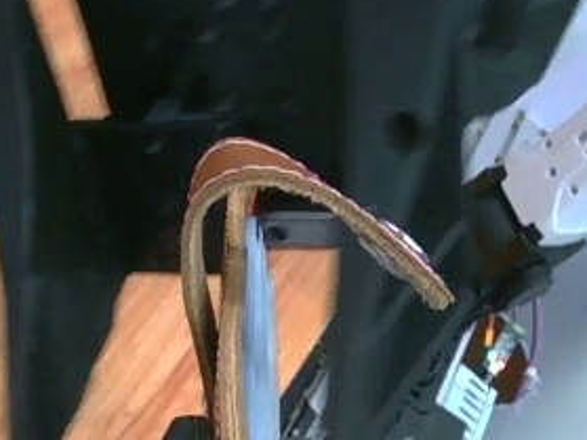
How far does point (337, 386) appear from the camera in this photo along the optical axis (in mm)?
181

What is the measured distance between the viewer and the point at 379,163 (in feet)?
0.610

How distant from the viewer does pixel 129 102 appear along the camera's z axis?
23.1 centimetres

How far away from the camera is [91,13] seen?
0.220 metres

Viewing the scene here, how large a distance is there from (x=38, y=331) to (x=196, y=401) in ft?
1.273

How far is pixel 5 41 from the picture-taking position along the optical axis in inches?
7.80

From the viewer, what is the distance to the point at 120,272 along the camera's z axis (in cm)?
24.2

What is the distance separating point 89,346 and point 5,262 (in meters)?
0.033

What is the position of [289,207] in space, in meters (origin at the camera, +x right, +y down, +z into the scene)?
(-0.001, -0.003, 0.236)

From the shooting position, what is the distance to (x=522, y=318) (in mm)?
780

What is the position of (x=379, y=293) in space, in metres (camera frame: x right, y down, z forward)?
(0.017, 0.015, 0.183)

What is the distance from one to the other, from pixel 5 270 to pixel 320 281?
498mm

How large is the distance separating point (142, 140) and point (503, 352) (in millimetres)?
571

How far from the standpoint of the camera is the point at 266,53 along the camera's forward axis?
212mm

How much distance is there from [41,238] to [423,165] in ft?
0.277

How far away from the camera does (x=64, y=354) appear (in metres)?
0.205

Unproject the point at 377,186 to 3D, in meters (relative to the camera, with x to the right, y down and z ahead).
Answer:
(0.017, -0.006, 0.186)
